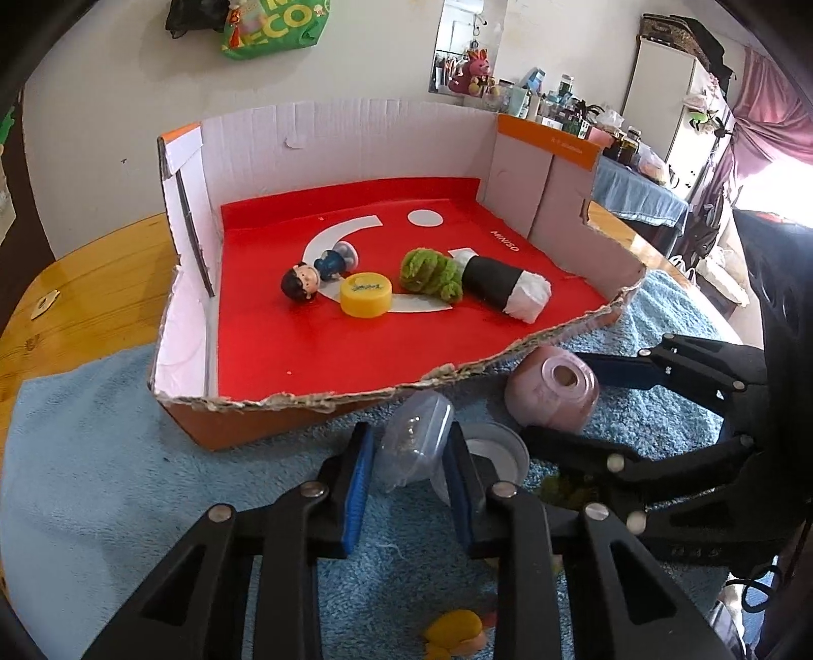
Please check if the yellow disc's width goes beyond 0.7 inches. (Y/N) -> Y
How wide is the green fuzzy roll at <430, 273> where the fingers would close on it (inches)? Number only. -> 1.5
